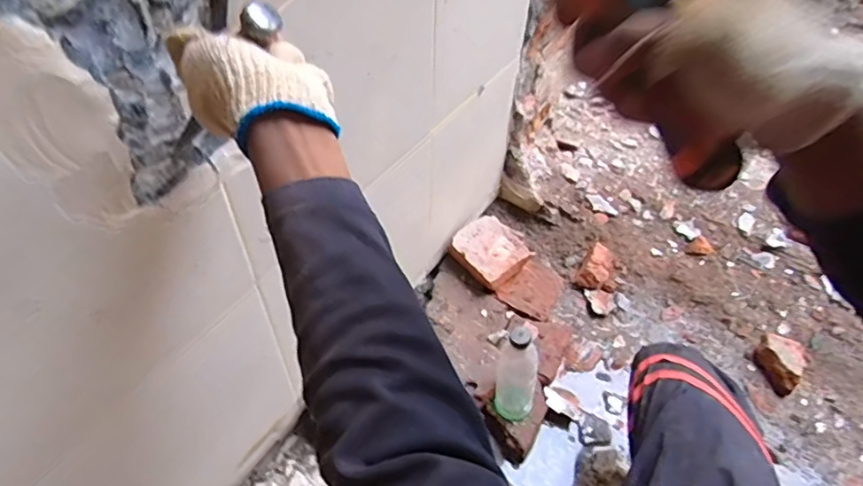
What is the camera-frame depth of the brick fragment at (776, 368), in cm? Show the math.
Edge pixels: (753, 350), (801, 379)
Actual size across the line of sight ≈ 9.6 cm
Size in the image = √((801 - 753)² + (379 - 350)²) = 56 px
Focal length ≈ 560 px
Depth = focal length × actual size / size in the image = 560 × 9.6 / 56 = 96.0 cm
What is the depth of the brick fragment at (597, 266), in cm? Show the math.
Edge pixels: (595, 242), (595, 289)
Actual size across the line of sight ≈ 9.1 cm
Size in the image = 289 - 242 = 47 px
Depth = focal length × actual size / size in the image = 560 × 9.1 / 47 = 108.4 cm
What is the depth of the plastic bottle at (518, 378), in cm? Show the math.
Edge pixels: (524, 323), (514, 422)
Actual size across the line of sight ≈ 14.5 cm
Size in the image = √((524 - 514)² + (422 - 323)²) = 100 px
Depth = focal length × actual size / size in the image = 560 × 14.5 / 100 = 81.2 cm
